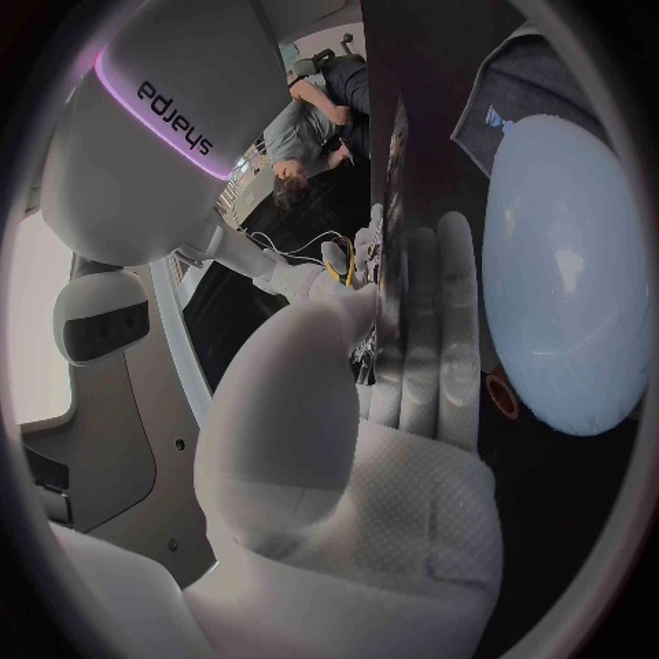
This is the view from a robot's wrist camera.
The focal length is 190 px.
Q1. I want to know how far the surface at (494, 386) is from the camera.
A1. 23.8 cm.

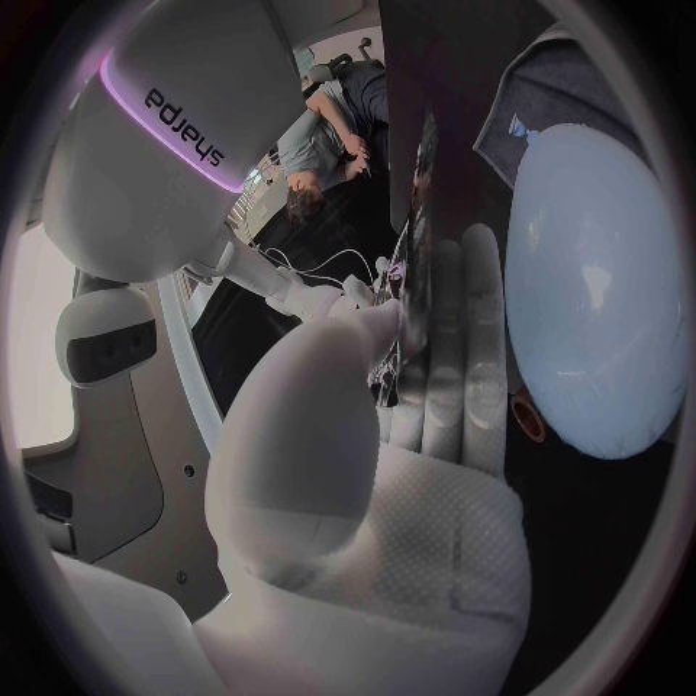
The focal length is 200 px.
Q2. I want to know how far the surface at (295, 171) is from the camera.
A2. 83.4 cm.

